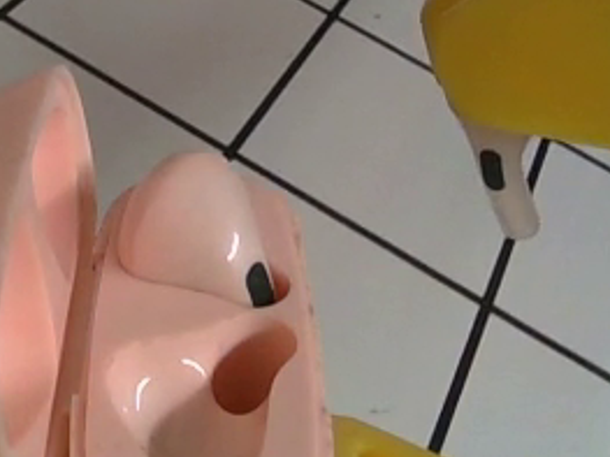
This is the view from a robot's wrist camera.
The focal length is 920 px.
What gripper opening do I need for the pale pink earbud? 1.2 cm.
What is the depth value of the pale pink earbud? 8.3 cm.
